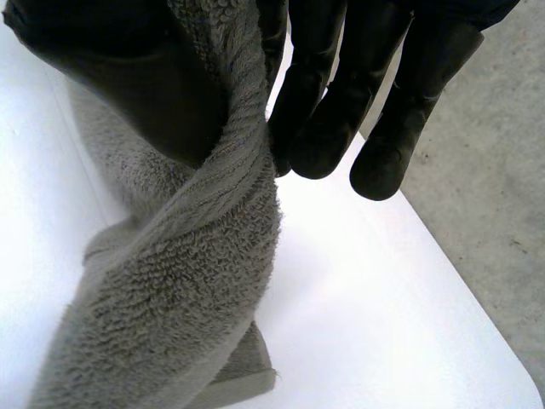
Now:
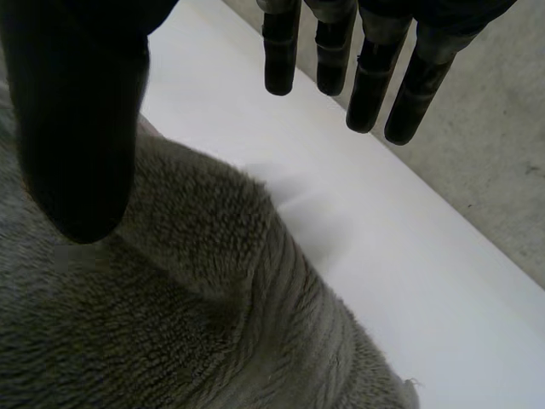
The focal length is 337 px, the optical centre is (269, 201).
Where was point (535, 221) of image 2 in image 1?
[508, 284]
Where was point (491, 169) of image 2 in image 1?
[483, 234]
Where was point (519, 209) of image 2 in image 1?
[498, 271]
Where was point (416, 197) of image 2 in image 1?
[414, 244]
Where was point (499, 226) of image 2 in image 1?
[480, 280]
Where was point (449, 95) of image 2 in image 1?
[461, 167]
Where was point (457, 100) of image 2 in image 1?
[467, 173]
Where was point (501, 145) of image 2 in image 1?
[494, 217]
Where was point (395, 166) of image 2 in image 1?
[405, 214]
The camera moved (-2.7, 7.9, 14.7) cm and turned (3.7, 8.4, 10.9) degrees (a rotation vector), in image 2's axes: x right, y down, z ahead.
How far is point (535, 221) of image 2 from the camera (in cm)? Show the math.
In image 1: (508, 284)
Lens distortion: small
With the camera's turn undone = (508, 284) rotated by (-3.7, -8.4, -10.9) degrees = (455, 260)
Shift in x = 455 - 535 = -80 px
Pixels from centre = 455 - 269 = 186 px
Depth = (focal length * move right - pixels from centre * move ahead) / shift = (337 * (-2.7) - 186 * 14.7) / (-80) = (-909.9 - 2734.2) / (-80) = -3644.1 / (-80) = 45.6 cm
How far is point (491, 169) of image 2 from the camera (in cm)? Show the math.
In image 1: (483, 234)
Lens distortion: small
With the camera's turn undone = (483, 234) rotated by (-3.7, -8.4, -10.9) degrees = (424, 219)
Shift in x = 424 - 491 = -67 px
Pixels from centre = 424 - 269 = 155 px
Depth = (focal length * move right - pixels from centre * move ahead) / shift = (337 * (-2.7) - 155 * 14.7) / (-67) = (-909.9 - 2278.5) / (-67) = -3188.4 / (-67) = 47.6 cm
